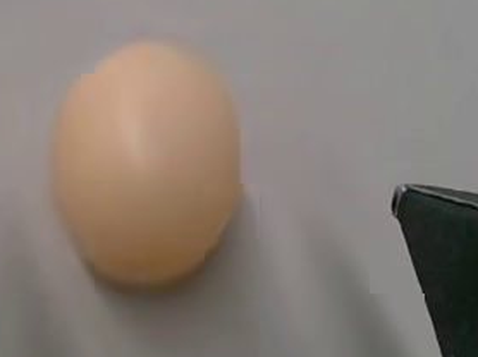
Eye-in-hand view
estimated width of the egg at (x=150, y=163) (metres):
0.039
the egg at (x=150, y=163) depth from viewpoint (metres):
0.126
